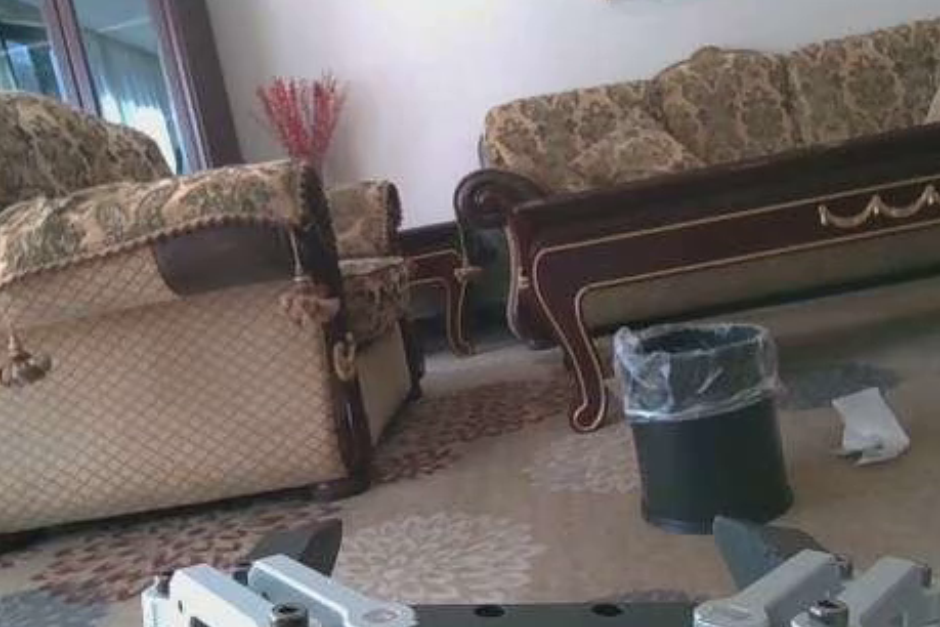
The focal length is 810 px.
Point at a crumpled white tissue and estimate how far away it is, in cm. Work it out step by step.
Pixel: (869, 423)
Edges: (864, 390), (878, 462)
Size in the image = √((878 - 864)² + (462 - 390)²) = 73 px
Real size ≈ 11.8 cm
Distance = focal length × real size / size in the image = 810 × 11.8 / 73 = 130.9 cm
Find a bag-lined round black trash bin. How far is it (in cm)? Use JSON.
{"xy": [705, 423], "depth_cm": 109.6}
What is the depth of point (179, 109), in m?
3.278
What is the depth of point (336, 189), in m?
2.323
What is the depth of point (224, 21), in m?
3.602
